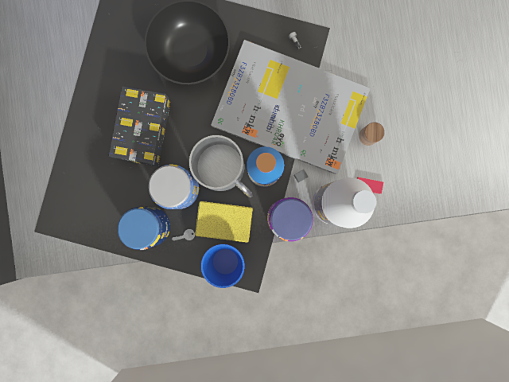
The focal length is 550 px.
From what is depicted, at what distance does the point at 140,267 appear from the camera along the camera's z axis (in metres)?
1.648

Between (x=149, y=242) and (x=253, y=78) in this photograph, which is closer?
(x=149, y=242)

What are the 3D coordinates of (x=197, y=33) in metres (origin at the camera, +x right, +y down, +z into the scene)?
(-0.105, -0.292, 1.013)

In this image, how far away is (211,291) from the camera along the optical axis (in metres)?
1.646

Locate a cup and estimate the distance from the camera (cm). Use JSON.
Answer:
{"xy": [223, 266], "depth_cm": 100.0}

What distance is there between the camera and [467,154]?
39.81 inches

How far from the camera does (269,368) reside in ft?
4.722

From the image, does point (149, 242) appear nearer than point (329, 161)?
Yes

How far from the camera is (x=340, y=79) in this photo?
99.8 centimetres

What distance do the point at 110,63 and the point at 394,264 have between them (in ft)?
3.412

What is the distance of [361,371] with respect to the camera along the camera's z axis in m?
1.308

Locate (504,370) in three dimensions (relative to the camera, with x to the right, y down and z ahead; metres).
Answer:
(0.540, 0.387, 1.180)

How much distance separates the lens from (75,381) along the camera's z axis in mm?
1638

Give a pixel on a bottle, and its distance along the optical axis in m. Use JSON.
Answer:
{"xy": [344, 203], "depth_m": 0.771}

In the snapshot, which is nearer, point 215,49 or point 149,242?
point 149,242

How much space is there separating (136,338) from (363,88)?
105.7 centimetres

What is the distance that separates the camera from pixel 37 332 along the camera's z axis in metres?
1.643

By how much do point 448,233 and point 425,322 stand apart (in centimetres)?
27.6

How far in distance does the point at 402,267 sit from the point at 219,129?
88.3 cm
